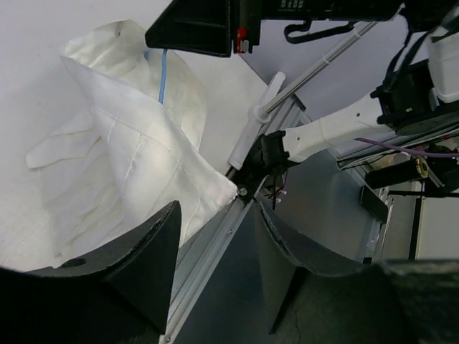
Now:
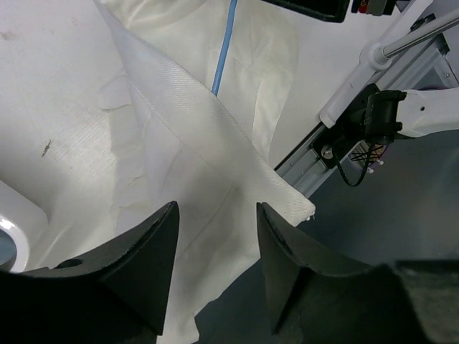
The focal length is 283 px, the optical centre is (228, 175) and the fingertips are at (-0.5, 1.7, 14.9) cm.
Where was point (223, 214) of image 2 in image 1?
[172, 187]
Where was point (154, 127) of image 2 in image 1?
[118, 130]
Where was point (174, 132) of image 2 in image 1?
[136, 129]
